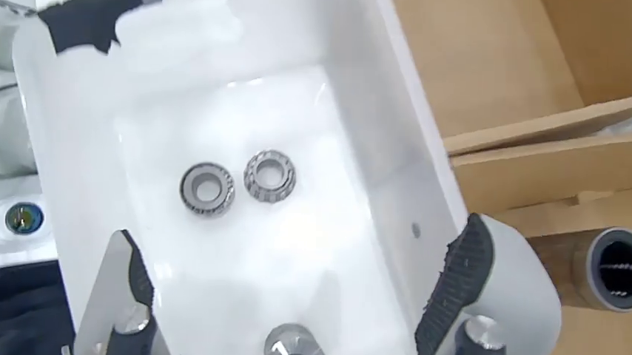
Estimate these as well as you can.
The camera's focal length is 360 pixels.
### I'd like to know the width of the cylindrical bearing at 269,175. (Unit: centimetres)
3.7

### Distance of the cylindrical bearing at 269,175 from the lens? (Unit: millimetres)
259

